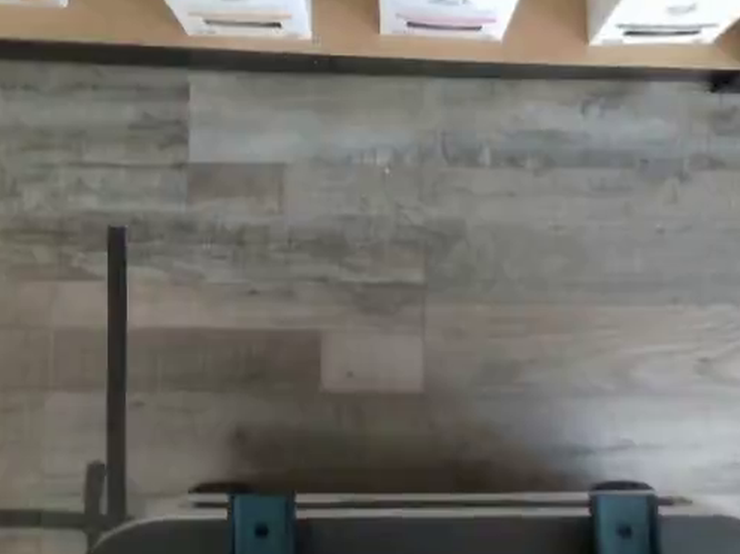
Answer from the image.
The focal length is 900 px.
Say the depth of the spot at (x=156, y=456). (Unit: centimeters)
The camera is 92.9 cm from the spot at (x=156, y=456).
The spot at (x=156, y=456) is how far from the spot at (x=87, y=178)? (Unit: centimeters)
About 29.3 cm.
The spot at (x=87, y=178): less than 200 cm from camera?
Yes.
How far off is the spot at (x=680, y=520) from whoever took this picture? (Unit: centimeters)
The spot at (x=680, y=520) sits about 59.0 cm away.
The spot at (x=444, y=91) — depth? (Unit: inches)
Around 37.5 in.
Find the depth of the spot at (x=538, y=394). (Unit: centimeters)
Looks like 92.6 cm.
